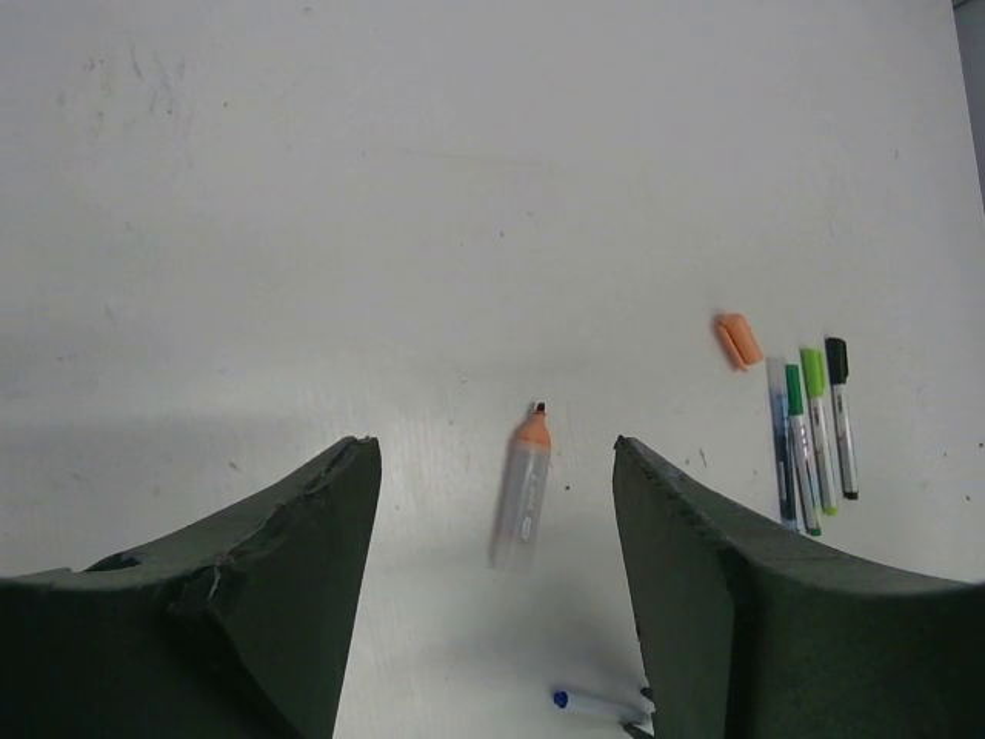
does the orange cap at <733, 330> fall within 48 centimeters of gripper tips yes
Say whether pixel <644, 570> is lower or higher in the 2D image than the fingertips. lower
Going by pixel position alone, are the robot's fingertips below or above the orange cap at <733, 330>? below
